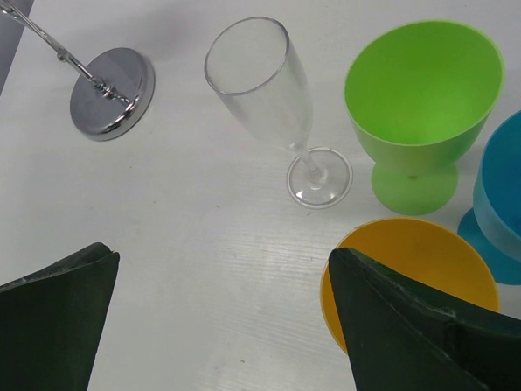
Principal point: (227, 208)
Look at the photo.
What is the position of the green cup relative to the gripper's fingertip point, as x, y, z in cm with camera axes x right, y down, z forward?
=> 13.5, -10.5, 10.1
